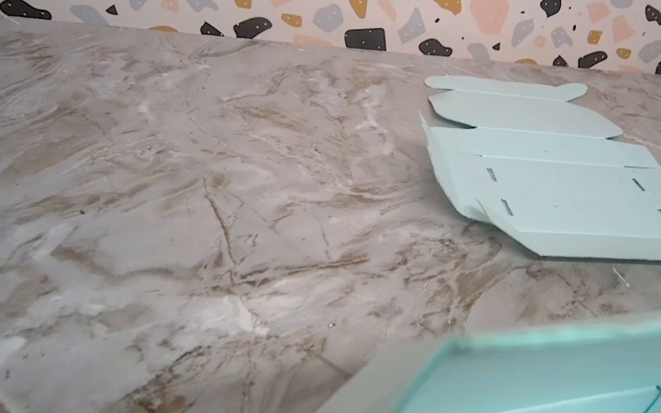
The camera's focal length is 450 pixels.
Point (46,329) and point (105,79): distance in cm?
27.9
Need depth of point (244,366) from the camera. Measure in cm.
23.3
How far away does point (46,329) sit from the point where this was shot in cm?
24.8
How far into the scene is point (59,92), counting from the camera in cm?
43.5
Does point (0,227) appear deeper in the image than point (545,170)? Answer yes or no.
no
Along the viewing direction, how far away is point (147,162) in cm?
36.1
